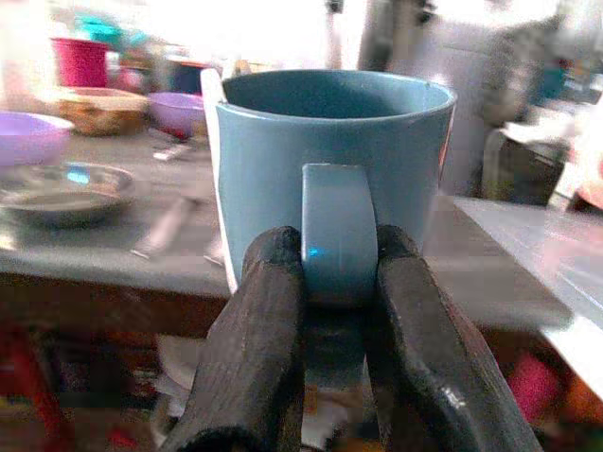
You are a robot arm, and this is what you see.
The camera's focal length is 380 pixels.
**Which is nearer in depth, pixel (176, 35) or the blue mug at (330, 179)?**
The blue mug at (330, 179) is the nearer one.

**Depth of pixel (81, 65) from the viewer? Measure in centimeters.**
About 73.4 cm.

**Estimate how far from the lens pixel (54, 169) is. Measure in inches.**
Looks like 16.4 in.

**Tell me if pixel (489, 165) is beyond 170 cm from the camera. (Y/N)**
N

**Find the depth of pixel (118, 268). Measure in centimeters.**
Around 30.7 cm.

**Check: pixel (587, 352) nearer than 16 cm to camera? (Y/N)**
N

